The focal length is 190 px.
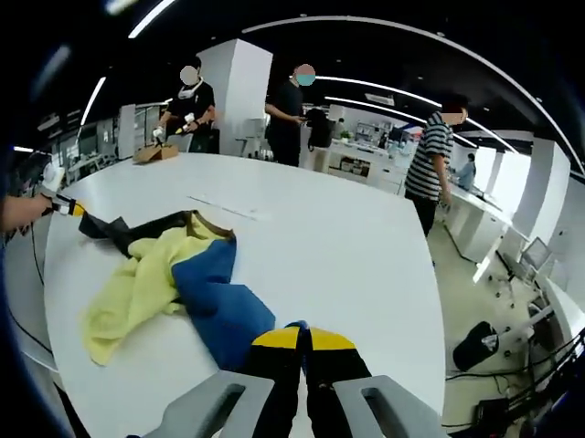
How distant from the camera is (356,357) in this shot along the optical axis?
0.073 m

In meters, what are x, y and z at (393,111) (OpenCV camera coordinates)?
(2.929, -3.839, 4.593)

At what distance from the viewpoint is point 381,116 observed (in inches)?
183.96

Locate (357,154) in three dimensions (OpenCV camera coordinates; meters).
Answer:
(0.727, -0.997, 2.179)

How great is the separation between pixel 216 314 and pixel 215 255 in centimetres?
11.8

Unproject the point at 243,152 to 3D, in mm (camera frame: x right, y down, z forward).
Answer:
(-909, -1335, 2850)

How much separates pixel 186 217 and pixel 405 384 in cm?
50.6

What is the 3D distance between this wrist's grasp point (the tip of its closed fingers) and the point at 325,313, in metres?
0.151

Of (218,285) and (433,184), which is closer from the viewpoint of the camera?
(218,285)

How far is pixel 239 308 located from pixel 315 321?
4.29 inches

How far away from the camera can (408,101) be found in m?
4.206

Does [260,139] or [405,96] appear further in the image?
[405,96]

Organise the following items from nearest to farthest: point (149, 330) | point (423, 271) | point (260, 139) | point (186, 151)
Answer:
point (149, 330), point (423, 271), point (186, 151), point (260, 139)

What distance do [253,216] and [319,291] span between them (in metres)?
0.274

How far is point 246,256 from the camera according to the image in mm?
350

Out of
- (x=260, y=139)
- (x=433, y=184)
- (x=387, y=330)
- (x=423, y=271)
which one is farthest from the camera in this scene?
(x=260, y=139)

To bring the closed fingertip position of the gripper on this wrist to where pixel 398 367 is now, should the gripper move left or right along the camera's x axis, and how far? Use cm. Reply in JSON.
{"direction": "right", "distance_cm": 12.0}

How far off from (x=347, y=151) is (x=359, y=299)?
2.369 m

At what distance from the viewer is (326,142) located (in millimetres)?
2195

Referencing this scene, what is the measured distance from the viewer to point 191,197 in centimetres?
54.1

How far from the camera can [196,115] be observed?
128.1 cm

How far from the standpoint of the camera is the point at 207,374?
0.518ft

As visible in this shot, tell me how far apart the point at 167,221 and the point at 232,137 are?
2928mm

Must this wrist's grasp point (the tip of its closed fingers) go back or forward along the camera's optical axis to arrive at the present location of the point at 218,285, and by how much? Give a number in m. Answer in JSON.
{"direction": "forward", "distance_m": 0.107}

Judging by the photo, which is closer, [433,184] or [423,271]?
[423,271]

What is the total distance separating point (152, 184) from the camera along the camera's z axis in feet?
2.029

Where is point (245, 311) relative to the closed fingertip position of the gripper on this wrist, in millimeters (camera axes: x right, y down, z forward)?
(-73, 33, 75)
